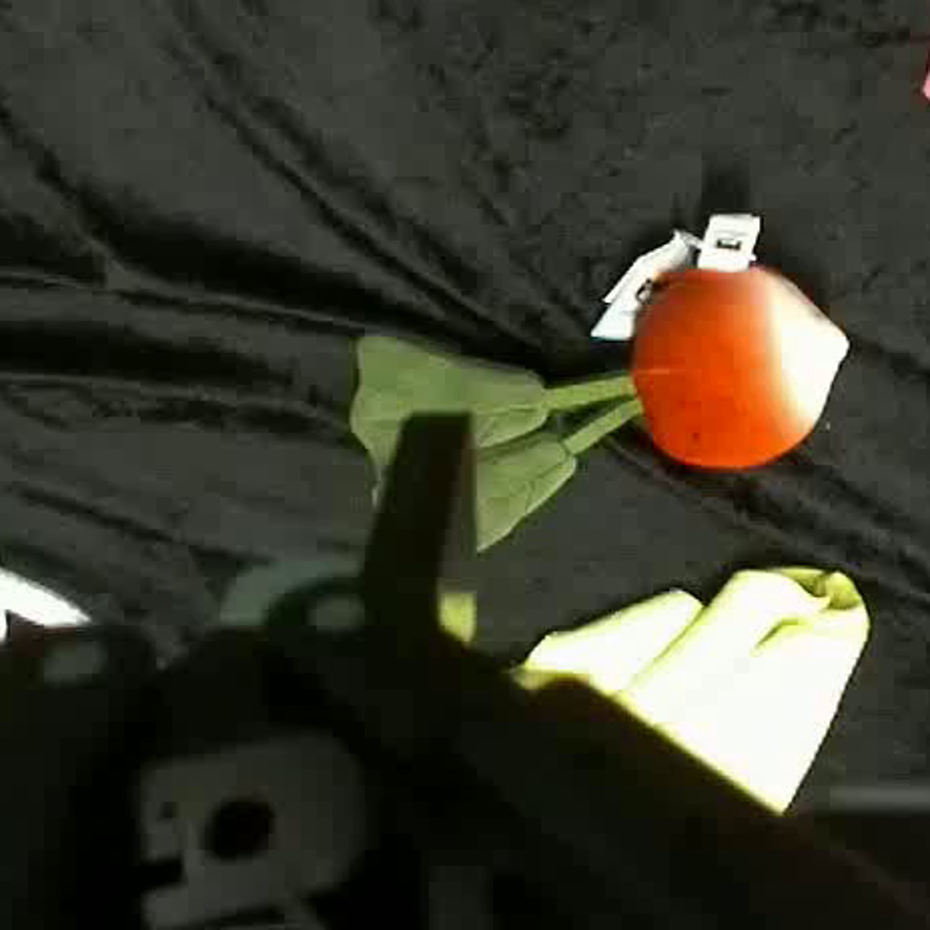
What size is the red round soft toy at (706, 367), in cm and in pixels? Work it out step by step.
Physical size ≈ 7.8 cm
Edge pixels: (632, 367), (836, 367)
Size in the image = 836 - 632 = 204 px
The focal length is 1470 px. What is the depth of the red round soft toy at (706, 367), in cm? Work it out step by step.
Distance = focal length · physical size / size in the image = 1470 · 7.8 / 204 = 56.2 cm
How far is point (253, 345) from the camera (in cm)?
57.8
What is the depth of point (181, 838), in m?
0.111
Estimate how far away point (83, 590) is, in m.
0.623
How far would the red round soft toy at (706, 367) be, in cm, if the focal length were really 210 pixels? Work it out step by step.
Distance = focal length · physical size / size in the image = 210 · 7.8 / 204 = 8.0 cm
